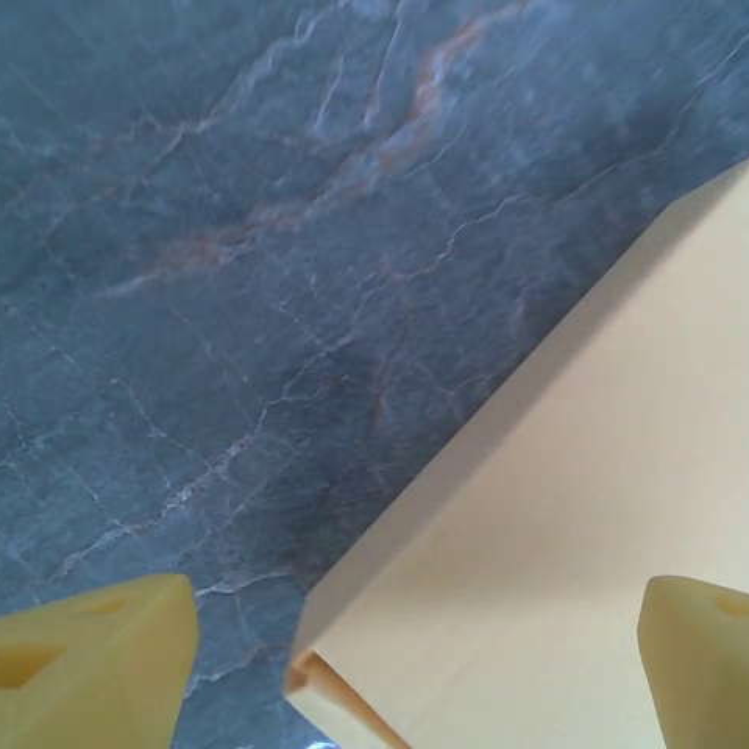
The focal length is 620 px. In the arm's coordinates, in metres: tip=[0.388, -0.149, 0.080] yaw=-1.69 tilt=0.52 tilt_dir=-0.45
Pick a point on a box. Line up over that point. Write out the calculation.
Box: pixel (668, 453)
Where the gripper would land: (394, 560)
Error right in the picture ≈ 0.058 m
Error up in the picture ≈ 0.019 m
Picture right, in the arm's axes = (cos(yaw), sin(yaw)) = (cos(-1.69), sin(-1.69)) = (-0.119, -0.993)
Picture up, in the arm's axes = (-sin(yaw), cos(yaw)) = (0.993, -0.119)
Move = error right × picture right + error up × picture up = 0.058 × (-0.119, -0.993) + 0.019 × (0.993, -0.119) = (0.012, -0.060) m
Target = tip + move = (0.388, -0.149) + (0.012, -0.060) = (0.400, -0.209) m
Length of the move = √(0.012² + (-0.060)²) = 0.061 m
Lined up to begin with (within 0.02 m)? 0.061 ≥ 0.02, so no
